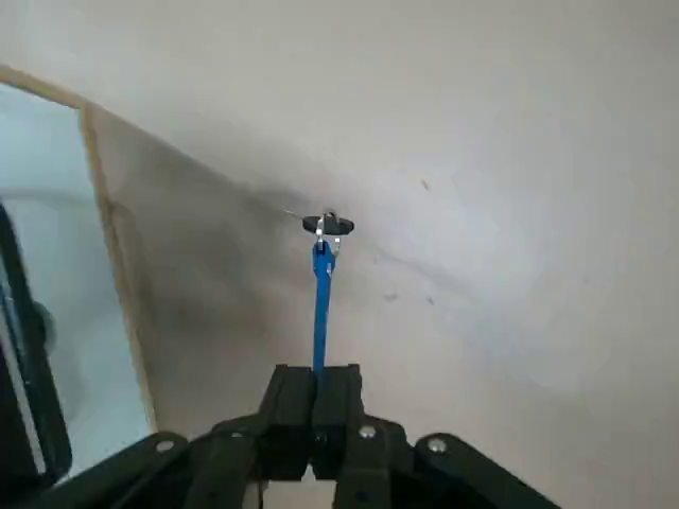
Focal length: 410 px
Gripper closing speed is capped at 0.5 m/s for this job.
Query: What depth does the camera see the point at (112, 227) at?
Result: about 364 millimetres
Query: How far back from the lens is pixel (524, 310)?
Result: about 370 millimetres
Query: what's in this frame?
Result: A black gripper is holding a blue strip with a metal clip and a small dark piece at its far end, in front of a plain pale surface.
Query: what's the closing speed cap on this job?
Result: It's capped at 0.5 m/s.
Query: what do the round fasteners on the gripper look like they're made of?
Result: They look like metal.
